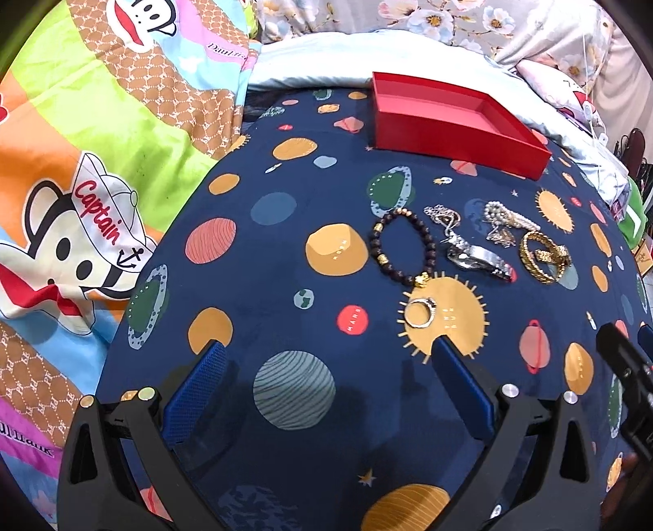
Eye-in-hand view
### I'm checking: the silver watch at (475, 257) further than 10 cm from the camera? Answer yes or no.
Yes.

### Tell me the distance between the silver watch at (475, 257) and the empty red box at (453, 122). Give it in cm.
15.9 cm.

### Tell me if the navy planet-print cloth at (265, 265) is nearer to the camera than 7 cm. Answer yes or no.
No.

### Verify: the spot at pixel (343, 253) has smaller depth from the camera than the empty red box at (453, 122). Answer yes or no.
Yes.

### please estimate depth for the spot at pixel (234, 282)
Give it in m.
0.173 m.

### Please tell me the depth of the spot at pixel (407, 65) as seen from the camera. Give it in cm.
44.9 cm.

